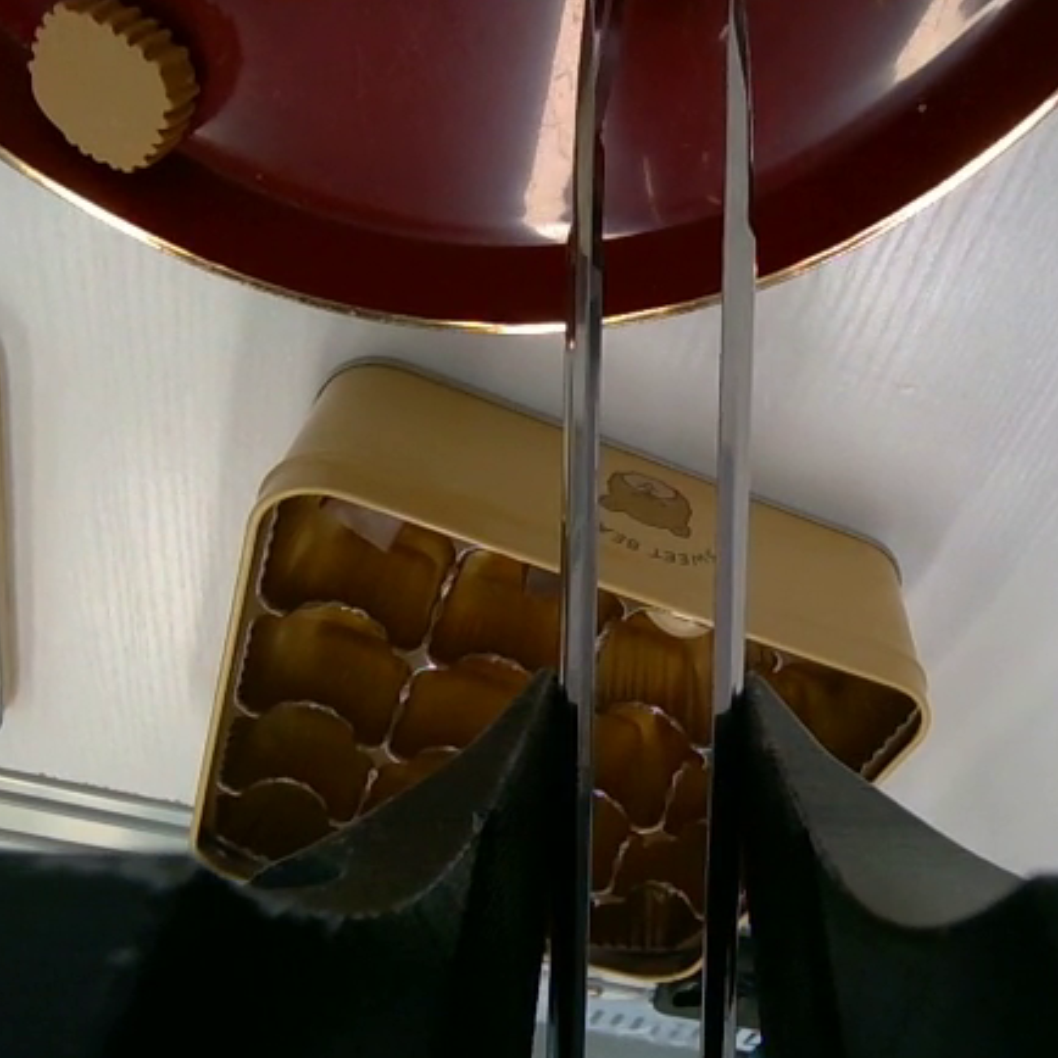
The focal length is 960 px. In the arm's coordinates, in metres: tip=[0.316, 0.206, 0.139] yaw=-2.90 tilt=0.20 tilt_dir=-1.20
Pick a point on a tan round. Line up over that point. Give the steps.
Tan round: pixel (113, 79)
Going straight down, the gripper lands at: (670, 336)
Gap right in the image ≈ -0.111 m
Gap up in the image ≈ 0.065 m
Image right, in the arm's axes = (cos(yaw), sin(yaw)) = (cos(-2.90), sin(-2.90)) = (-0.971, -0.239)
Image up, in the arm's axes = (-sin(yaw), cos(yaw)) = (0.239, -0.971)
Move = gap right × image right + gap up × image up = -0.111 × (-0.971, -0.239) + 0.065 × (0.239, -0.971) = (0.123, -0.037) m
Goal = tip + move = (0.316, 0.206) + (0.123, -0.037) = (0.439, 0.169) m
Length of the move = √(0.123² + (-0.037)²) = 0.128 m
Lined up to begin with (within 0.02 m)? 0.128 ≥ 0.02, so no
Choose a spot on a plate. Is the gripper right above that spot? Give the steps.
Plate: pixel (374, 159)
Going straight down, the gripper lands at: (670, 336)
Gap right in the image ≈ -0.067 m
Gap up in the image ≈ 0.045 m
Image right, in the arm's axes = (cos(yaw), sin(yaw)) = (cos(-2.90), sin(-2.90)) = (-0.971, -0.239)
Image up, in the arm's axes = (-sin(yaw), cos(yaw)) = (0.239, -0.971)
Move = gap right × image right + gap up × image up = -0.067 × (-0.971, -0.239) + 0.045 × (0.239, -0.971) = (0.076, -0.028) m
Goal = tip + move = (0.316, 0.206) + (0.076, -0.028) = (0.392, 0.178) m
Length of the move = √(0.076² + (-0.028)²) = 0.081 m
Lined up (within 0.02 m)? 0.081 ≥ 0.02, so no
